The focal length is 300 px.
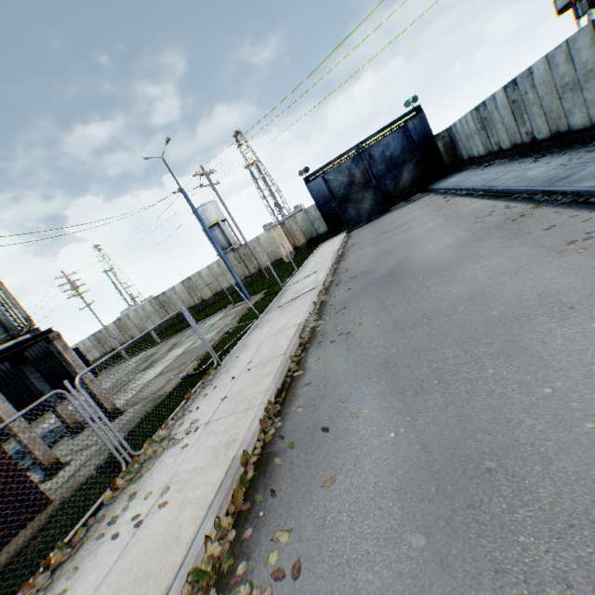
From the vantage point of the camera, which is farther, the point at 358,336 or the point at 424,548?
the point at 358,336

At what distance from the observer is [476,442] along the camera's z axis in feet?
9.90

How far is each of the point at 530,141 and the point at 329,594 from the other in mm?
18343

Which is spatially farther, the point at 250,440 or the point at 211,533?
the point at 250,440

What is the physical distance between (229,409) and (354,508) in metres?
3.75

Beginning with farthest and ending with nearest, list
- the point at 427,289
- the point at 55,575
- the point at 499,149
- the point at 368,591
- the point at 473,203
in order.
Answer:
the point at 499,149 > the point at 473,203 > the point at 427,289 > the point at 55,575 > the point at 368,591

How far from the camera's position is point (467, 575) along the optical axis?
2.16m

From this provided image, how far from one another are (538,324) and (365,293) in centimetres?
519

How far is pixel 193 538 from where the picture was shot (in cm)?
354

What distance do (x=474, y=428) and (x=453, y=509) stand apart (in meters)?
0.92

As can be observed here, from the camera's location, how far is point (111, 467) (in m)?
6.69

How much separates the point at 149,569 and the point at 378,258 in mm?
11137

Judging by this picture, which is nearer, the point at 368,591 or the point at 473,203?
the point at 368,591

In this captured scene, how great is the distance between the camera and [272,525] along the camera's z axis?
3.38 m

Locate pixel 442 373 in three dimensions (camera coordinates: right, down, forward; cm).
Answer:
(205, 107, 418)

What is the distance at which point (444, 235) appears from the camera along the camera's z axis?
10.3m

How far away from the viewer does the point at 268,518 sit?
11.5ft

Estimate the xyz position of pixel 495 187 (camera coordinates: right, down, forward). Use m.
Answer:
(7.96, -4.42, 11.93)

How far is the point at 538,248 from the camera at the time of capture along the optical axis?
5.99m

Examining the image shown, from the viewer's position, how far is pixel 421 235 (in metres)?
12.0

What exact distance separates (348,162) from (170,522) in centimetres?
2787

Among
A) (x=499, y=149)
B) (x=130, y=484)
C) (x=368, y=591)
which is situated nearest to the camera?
(x=368, y=591)

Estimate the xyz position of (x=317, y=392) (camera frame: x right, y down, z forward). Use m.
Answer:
(0.36, 1.74, 5.42)
